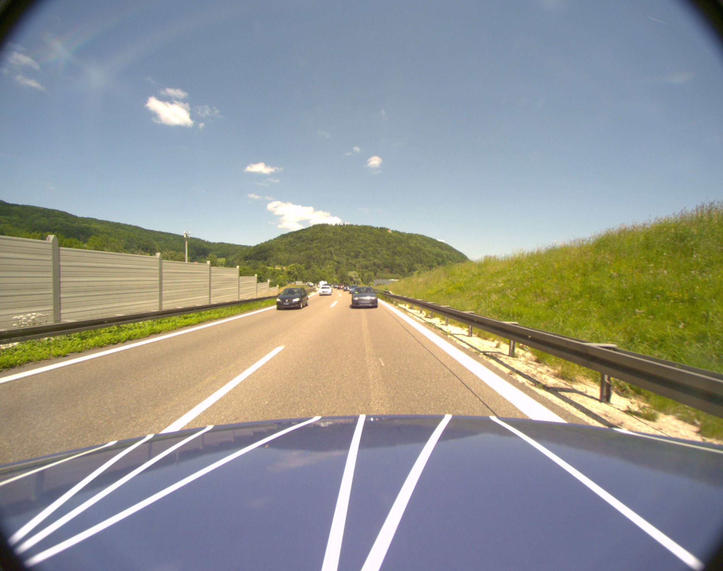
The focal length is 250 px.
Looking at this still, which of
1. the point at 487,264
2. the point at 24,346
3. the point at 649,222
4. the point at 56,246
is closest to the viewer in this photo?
the point at 24,346

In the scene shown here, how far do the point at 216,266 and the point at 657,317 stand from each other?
19320 millimetres

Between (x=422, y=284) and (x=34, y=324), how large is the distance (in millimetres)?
25654

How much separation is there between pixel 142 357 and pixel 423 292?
22.1 metres

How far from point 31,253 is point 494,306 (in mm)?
15820

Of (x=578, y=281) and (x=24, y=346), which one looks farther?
(x=578, y=281)

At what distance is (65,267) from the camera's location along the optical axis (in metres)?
8.05

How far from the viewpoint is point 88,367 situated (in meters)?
5.54

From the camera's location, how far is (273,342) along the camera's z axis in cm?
769

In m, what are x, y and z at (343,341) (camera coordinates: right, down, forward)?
(-0.56, 1.56, 7.45)

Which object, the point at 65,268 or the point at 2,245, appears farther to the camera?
the point at 65,268

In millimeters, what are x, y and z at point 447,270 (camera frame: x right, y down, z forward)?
(8837, -1903, 26618)

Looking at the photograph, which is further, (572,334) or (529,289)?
(529,289)

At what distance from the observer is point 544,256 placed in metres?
13.9

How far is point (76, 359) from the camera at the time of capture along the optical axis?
6.12 meters

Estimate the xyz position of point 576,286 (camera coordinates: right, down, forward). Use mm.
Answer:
(7406, -60, 8782)

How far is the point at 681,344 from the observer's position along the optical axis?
4.60 meters

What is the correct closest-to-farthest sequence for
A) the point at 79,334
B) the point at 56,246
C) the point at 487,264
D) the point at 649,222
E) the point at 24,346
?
the point at 24,346 → the point at 79,334 → the point at 56,246 → the point at 649,222 → the point at 487,264

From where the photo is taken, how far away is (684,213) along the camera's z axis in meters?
8.82

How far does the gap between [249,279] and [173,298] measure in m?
9.26

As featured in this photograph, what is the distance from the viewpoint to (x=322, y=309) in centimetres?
1742

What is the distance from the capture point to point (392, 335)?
8.03 metres

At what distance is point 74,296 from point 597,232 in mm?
20816
